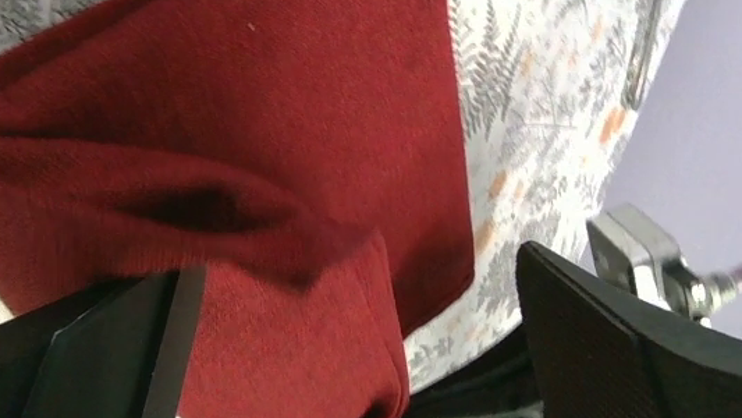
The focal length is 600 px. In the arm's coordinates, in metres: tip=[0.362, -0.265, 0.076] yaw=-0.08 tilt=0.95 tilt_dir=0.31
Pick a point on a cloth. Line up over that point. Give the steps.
Cloth: at (219, 127)
Spot straight below the gripper: (194, 167)
Error right in the picture ≈ 0.003 m
Error up in the picture ≈ 0.016 m
Picture right, in the arm's axes = (cos(yaw), sin(yaw)) = (cos(-0.08), sin(-0.08)) = (0.997, -0.080)
Picture up, in the arm's axes = (-sin(yaw), cos(yaw)) = (0.080, 0.997)
Move = error right × picture right + error up × picture up = 0.003 × (0.997, -0.080) + 0.016 × (0.080, 0.997) = (0.004, 0.016) m
Goal = tip + move = (0.362, -0.265) + (0.004, 0.016) = (0.366, -0.249) m
Distance to move = √(0.004² + 0.016²) = 0.016 m
Lined up to begin with (within 0.02 m)? 0.016 < 0.02, so yes
